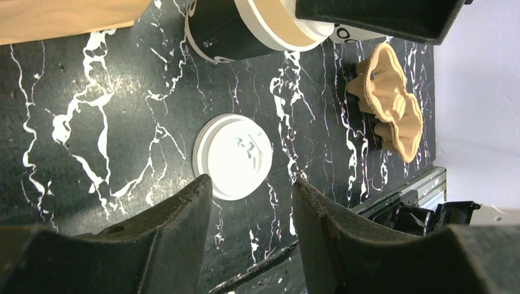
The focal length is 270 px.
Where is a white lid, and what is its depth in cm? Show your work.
Location: (232, 150)
Endpoints: (204, 126), (259, 185)
Apparent size = sqrt((259 - 204)**2 + (185 - 126)**2) = 81 px
Real size ~ 8.7 cm
Depth = focal length * real size / apparent size = 270 * 8.7 / 81 = 29.0 cm
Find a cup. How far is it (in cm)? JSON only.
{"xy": [237, 30], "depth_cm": 19.3}
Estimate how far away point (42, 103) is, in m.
0.184
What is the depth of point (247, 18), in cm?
17.0
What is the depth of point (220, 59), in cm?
25.0
